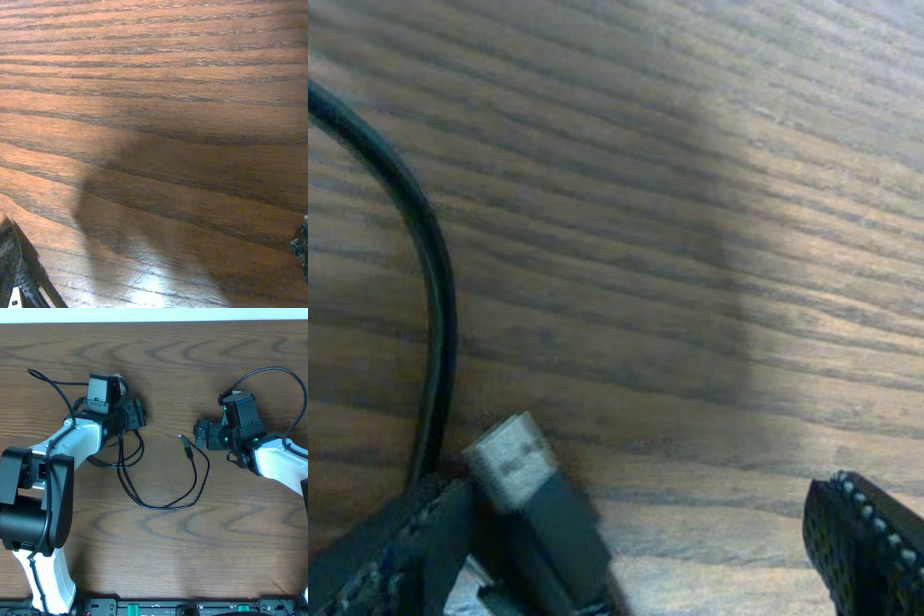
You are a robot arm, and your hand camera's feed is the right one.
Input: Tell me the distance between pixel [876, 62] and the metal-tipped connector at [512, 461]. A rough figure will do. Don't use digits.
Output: Five inches
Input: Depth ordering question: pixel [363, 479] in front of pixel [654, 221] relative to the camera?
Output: Yes
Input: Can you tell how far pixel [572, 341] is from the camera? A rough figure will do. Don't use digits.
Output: Four inches
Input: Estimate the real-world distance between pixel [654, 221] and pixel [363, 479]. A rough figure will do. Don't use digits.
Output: Three inches
